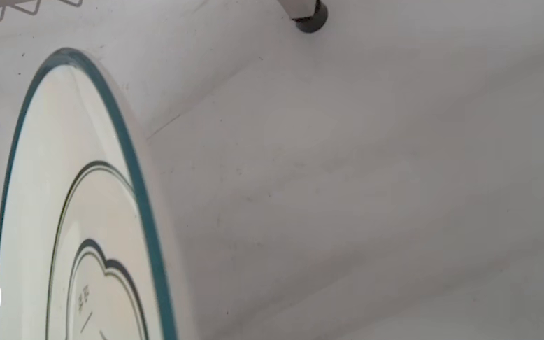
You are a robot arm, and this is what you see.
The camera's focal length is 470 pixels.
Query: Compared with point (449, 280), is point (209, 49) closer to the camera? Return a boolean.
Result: False
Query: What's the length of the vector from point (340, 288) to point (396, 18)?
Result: ~0.114 m.
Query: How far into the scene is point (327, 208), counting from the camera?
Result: ~0.215 m.
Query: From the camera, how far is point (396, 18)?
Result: ~0.218 m.
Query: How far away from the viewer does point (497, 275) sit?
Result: ~0.188 m.
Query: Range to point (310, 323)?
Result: ~0.210 m.
